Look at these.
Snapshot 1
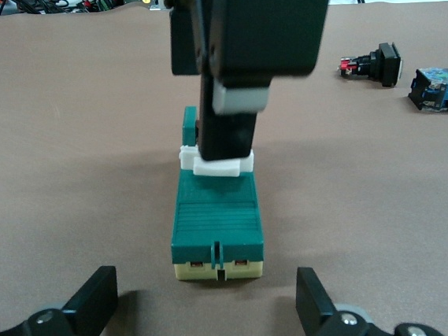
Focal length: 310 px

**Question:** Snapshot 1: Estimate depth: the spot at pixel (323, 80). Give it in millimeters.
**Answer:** Approximately 344mm.

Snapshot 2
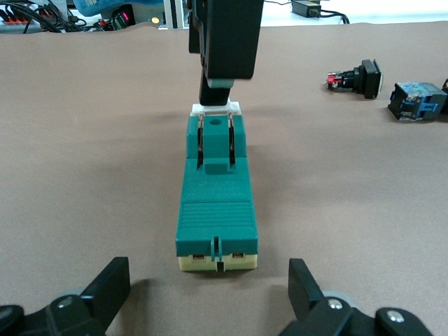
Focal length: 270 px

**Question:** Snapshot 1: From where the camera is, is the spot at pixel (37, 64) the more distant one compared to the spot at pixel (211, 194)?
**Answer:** Yes.

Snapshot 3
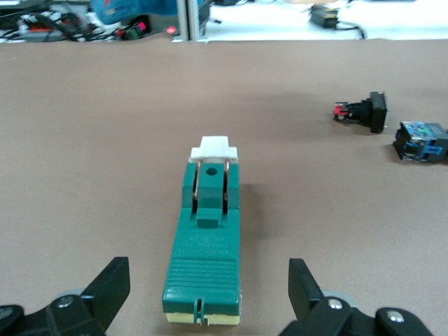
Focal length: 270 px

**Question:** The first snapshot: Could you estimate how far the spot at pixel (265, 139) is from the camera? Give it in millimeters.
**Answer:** Approximately 252mm.

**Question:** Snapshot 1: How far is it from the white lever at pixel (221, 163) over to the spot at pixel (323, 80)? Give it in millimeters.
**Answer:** Approximately 245mm.

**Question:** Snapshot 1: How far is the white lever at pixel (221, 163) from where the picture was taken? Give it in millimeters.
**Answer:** Approximately 149mm.

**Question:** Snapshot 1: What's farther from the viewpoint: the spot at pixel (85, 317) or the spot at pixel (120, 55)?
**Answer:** The spot at pixel (120, 55).

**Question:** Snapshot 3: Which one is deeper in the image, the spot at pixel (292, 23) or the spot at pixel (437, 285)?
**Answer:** The spot at pixel (292, 23).

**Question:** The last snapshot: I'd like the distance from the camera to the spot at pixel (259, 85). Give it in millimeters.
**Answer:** Approximately 435mm.

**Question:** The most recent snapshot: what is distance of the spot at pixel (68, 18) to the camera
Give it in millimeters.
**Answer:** Approximately 682mm.

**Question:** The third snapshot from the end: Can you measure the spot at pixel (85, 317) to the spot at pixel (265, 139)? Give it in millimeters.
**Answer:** Approximately 180mm.

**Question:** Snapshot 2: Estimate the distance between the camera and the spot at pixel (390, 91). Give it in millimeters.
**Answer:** Approximately 346mm.

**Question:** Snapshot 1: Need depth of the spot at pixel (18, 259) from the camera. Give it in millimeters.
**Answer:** Approximately 165mm.

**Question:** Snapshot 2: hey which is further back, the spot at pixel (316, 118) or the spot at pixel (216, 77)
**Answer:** The spot at pixel (316, 118).

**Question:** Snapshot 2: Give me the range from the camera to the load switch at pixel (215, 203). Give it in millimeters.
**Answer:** Approximately 154mm.

